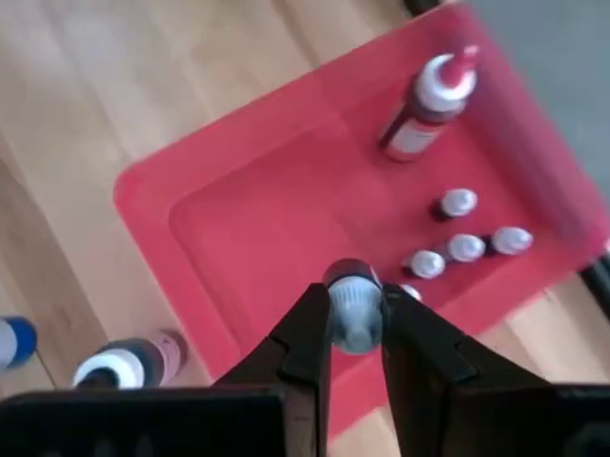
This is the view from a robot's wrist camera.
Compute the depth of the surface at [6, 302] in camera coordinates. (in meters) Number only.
0.281
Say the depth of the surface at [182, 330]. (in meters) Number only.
0.288
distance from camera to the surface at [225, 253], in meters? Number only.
0.296
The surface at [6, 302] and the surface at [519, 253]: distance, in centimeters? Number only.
36.8
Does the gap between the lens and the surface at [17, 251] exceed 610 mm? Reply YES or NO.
NO.
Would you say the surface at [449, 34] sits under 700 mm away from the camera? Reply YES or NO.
YES.
